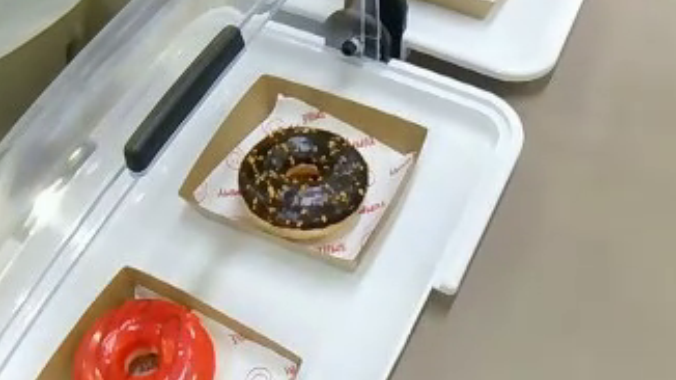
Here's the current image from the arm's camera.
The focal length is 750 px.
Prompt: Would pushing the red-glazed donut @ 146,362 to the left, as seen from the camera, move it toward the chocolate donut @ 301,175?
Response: no

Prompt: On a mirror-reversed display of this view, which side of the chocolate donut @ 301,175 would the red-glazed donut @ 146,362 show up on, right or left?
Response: right

